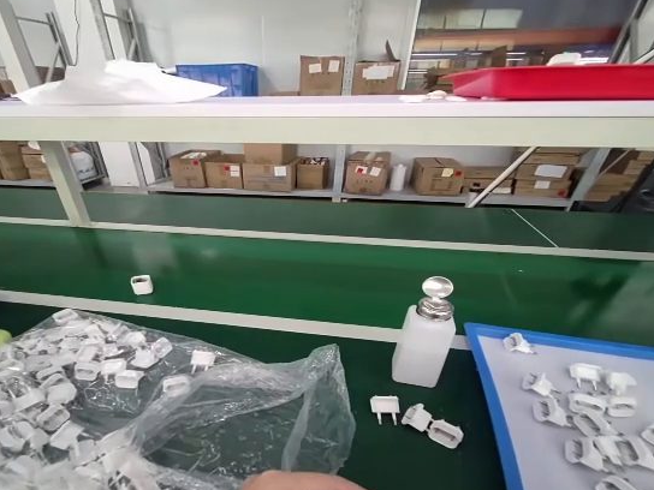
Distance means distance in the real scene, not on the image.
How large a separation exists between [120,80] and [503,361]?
2.320 ft

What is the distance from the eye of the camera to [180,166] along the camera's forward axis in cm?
335.5

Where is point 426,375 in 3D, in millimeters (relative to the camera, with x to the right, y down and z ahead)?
(129, 234, 521)

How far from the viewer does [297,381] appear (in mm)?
443

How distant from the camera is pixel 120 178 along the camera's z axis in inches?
142.17

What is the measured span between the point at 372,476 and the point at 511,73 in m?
0.615

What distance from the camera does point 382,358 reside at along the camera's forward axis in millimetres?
554

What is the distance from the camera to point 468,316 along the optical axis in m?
1.880

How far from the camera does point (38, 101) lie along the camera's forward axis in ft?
1.593

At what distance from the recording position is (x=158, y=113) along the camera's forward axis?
0.489 m

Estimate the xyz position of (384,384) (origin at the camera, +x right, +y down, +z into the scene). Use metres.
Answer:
(0.077, 0.262, 0.541)

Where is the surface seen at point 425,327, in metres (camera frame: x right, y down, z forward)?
(0.116, 0.135, 0.475)

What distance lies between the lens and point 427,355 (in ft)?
1.632

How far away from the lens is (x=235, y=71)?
290.4 centimetres
